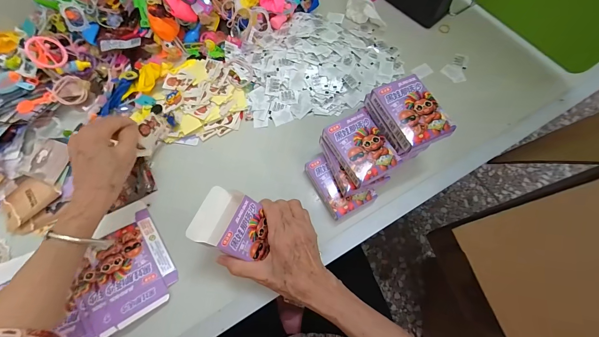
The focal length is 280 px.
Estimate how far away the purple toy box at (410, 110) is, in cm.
35.7
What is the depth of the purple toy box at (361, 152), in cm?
36.6
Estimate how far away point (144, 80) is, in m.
0.45
